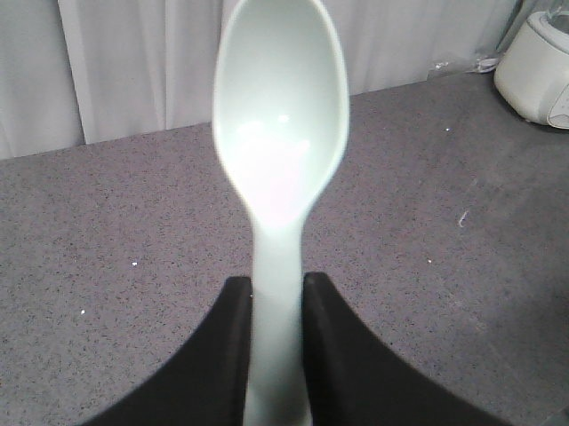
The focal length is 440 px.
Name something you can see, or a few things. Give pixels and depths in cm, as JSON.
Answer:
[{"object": "white appliance", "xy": [535, 67], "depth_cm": 86.5}, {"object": "pale mint spoon", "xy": [280, 133], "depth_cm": 15.2}]

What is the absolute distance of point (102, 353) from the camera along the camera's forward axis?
501 mm

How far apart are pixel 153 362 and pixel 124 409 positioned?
48.1cm

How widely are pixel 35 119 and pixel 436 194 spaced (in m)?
0.646

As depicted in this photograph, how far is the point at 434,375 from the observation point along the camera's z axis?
53.0cm

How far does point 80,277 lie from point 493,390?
52.3cm

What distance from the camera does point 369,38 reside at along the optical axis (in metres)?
0.869

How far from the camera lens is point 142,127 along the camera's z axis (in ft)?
2.517

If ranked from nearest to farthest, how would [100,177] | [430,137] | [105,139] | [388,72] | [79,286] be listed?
1. [79,286]
2. [100,177]
3. [105,139]
4. [430,137]
5. [388,72]

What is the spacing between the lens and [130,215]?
644 mm

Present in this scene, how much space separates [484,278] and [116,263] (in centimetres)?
51.5

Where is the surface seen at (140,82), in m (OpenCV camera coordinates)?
(-0.215, -0.180, 0.711)

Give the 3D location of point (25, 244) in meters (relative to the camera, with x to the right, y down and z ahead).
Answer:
(-0.329, 0.065, 0.589)

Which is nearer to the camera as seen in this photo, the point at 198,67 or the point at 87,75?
the point at 87,75

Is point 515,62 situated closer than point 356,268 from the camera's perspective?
No

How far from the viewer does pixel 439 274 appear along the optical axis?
0.633 metres

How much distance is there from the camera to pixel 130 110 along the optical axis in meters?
0.733

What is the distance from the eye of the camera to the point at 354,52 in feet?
2.865
